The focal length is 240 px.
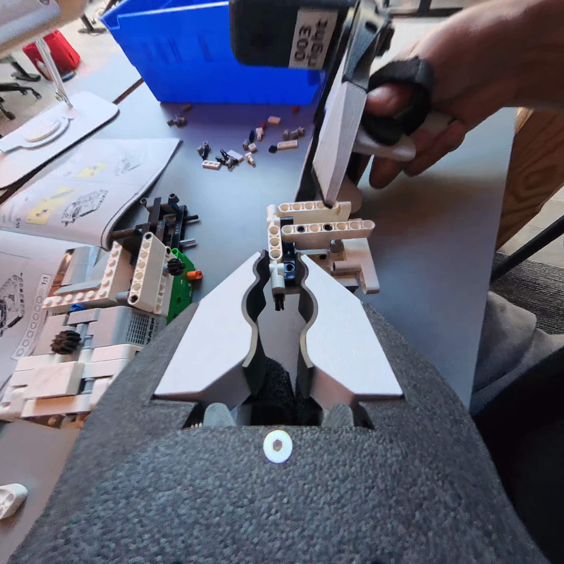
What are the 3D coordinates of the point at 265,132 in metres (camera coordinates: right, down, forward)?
(-0.022, -0.195, 0.310)

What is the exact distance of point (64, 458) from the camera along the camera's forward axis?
6.72 inches

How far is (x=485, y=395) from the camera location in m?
0.248

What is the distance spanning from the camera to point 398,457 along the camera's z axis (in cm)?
4.8

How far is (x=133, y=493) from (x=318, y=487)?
3.4 centimetres

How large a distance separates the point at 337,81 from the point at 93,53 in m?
4.396

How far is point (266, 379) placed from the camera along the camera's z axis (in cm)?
13.9

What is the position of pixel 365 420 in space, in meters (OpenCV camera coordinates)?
(0.022, 0.036, 0.061)

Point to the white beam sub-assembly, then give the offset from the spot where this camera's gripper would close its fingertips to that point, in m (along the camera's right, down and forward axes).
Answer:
(318, 241), offset (0.022, -0.010, -0.008)

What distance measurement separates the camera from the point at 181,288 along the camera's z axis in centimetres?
19.8

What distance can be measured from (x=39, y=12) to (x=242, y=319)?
47.8 cm

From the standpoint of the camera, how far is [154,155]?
32.5 cm

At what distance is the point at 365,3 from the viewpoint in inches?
5.57

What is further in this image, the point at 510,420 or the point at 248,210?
the point at 248,210

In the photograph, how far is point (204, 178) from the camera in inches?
11.35

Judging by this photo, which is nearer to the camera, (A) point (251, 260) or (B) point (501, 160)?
(A) point (251, 260)

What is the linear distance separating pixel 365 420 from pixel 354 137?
0.421ft

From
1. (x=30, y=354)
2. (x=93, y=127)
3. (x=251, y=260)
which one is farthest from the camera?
(x=93, y=127)
